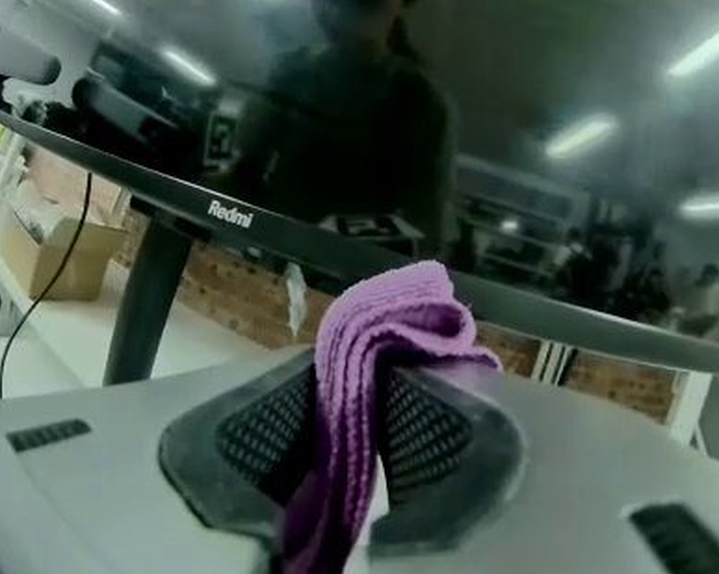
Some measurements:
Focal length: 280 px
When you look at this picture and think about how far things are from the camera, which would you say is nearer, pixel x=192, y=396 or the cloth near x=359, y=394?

pixel x=192, y=396

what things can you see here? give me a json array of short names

["monitor", "cloth", "gripper", "cardboard box", "cable", "brick wall", "table"]

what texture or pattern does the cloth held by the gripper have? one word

ribbed

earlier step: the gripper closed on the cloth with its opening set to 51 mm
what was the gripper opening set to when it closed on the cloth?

it was set to 51 mm.

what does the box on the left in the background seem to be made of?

it looks like it's made of cardboard.

